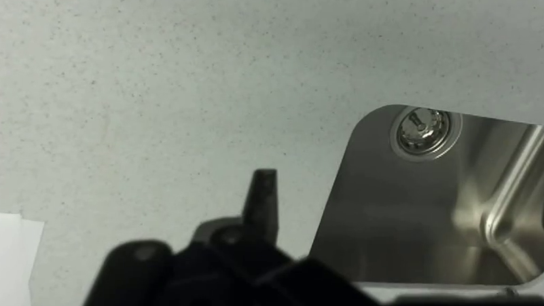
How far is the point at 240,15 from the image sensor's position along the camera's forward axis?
1.425 feet

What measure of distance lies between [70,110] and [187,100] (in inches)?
4.03

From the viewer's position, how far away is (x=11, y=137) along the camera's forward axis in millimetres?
472

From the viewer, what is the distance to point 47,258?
1.833 ft

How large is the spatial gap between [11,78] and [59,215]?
0.15m

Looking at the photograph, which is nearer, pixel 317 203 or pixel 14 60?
pixel 14 60

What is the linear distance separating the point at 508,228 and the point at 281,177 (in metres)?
0.49

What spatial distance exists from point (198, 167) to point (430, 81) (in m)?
0.26

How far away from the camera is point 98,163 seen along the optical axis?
0.50m

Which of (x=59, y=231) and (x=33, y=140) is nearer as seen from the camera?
(x=33, y=140)

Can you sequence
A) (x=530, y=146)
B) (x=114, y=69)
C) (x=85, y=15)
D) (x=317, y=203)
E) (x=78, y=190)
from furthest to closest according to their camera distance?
(x=530, y=146), (x=317, y=203), (x=78, y=190), (x=114, y=69), (x=85, y=15)

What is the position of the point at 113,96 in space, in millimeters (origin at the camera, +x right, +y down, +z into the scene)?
(-143, -52, 462)

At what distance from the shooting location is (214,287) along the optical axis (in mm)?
117

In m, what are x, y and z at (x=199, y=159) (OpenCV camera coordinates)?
(-0.073, 0.006, 0.516)

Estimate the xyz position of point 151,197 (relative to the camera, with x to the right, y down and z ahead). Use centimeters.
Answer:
(-12.4, 4.5, 53.3)

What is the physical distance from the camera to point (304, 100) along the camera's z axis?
49.3cm

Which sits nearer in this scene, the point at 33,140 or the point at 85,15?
the point at 85,15

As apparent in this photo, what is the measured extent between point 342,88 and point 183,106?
15.5 cm

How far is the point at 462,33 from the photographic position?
0.47 metres

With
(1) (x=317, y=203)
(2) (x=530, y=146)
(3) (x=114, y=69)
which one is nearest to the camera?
(3) (x=114, y=69)

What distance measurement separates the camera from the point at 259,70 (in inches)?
18.40

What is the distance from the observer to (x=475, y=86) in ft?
1.68

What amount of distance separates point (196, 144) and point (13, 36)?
18.2cm
